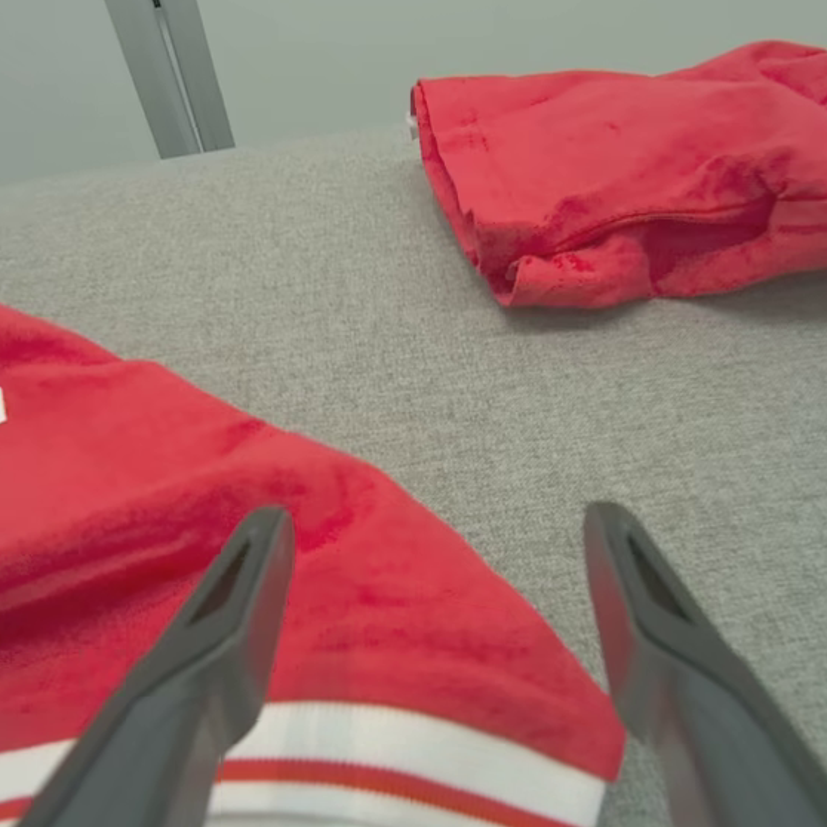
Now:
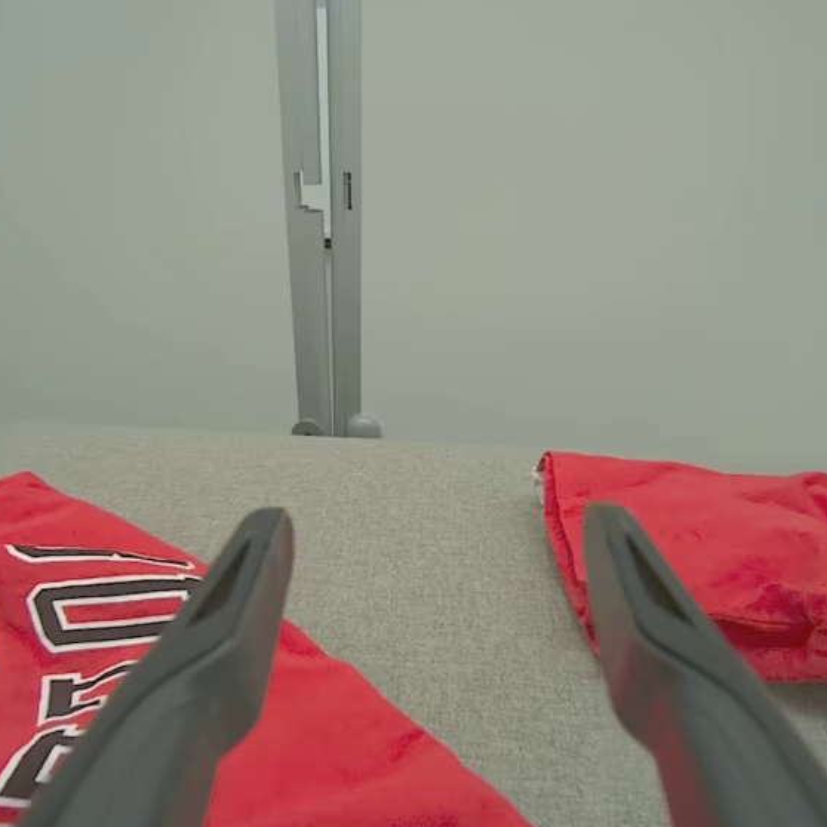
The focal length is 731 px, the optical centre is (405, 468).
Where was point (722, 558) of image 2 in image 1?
[649, 142]
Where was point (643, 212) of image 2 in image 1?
out of view
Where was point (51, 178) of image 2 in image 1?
out of view
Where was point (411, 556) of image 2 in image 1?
[262, 248]
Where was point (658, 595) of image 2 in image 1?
on the gripper
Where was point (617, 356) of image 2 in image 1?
[522, 11]
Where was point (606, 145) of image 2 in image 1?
out of view
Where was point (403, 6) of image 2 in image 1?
out of view
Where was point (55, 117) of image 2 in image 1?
out of view
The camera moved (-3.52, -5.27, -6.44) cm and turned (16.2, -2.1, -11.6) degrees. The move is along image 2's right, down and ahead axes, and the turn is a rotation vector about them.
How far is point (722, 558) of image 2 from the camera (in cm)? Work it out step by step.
Match in image 1: (649, 142)
Lens distortion: small
Without the rotation = (649, 142) rotated by (-16.2, 2.1, 11.6) degrees = (698, 417)
Parallax in y = 417 - 558 = -141 px
Pixels from centre = 417 - 468 = -51 px
Depth = (focal length · move down - pixels from centre · move ahead) / parallax = (731 · (-5.27) - (-51) · (-6.44)) / (-141) = (-3852.37 - 328.44) / (-141) = -4180.81 / (-141) = 29.7 cm
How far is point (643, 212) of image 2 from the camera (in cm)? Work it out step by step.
Match in image 1: out of view, so can't triangulate
Depth ≈ 62.8 cm
